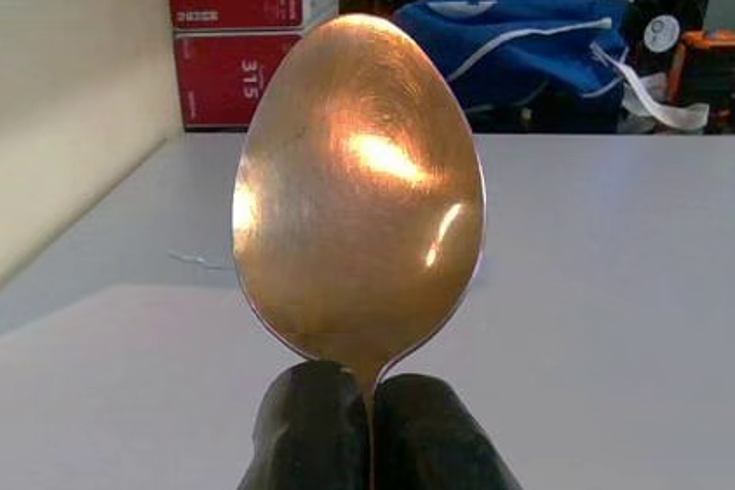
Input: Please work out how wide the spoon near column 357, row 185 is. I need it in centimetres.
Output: 4.5 centimetres
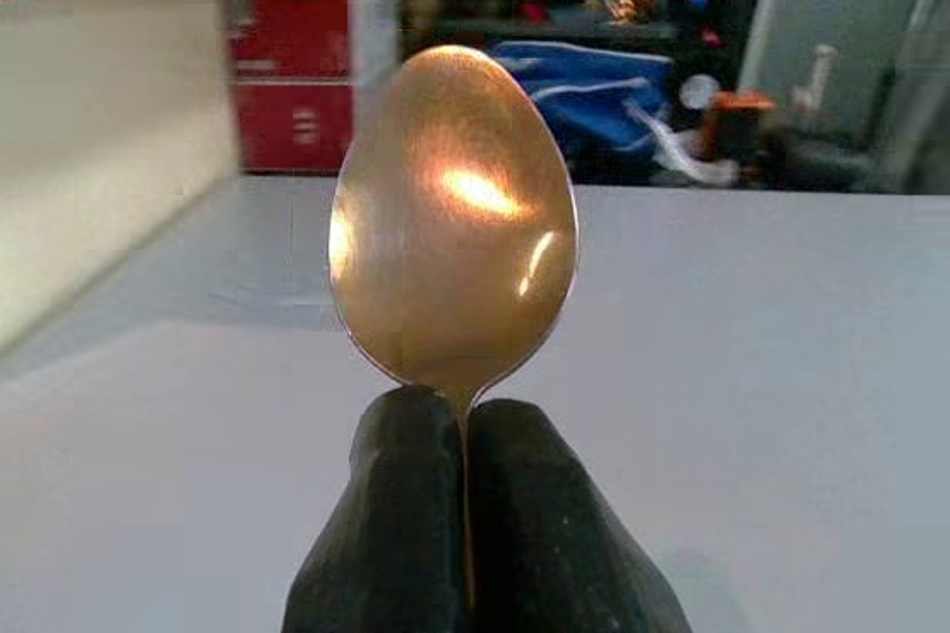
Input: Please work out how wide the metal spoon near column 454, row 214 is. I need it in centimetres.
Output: 4.4 centimetres
